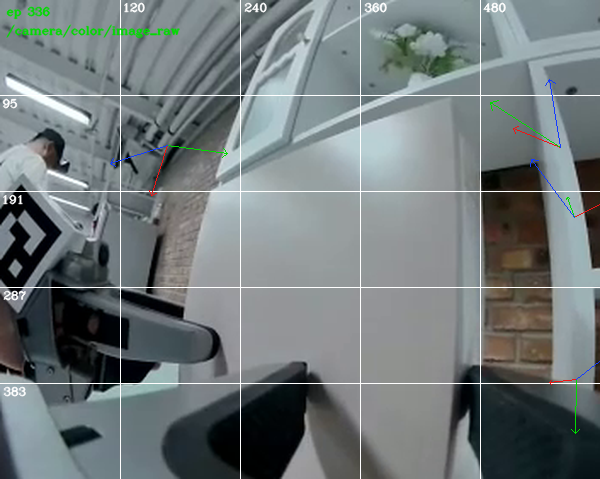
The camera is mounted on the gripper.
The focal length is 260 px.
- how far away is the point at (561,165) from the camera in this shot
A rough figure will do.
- 14 centimeters
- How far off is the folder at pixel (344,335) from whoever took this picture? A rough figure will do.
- 10 centimeters
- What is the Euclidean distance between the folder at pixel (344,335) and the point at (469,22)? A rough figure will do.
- 65 centimeters
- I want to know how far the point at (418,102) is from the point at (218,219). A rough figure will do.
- 30 centimeters
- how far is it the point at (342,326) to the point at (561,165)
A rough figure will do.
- 23 centimeters
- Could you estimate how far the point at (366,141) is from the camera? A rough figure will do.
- 11 centimeters
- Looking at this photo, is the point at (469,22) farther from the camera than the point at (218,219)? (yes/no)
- yes
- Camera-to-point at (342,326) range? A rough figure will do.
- 10 centimeters
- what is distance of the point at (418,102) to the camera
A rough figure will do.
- 30 centimeters
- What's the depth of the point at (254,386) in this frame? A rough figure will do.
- 7 centimeters
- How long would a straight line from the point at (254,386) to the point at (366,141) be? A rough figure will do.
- 11 centimeters
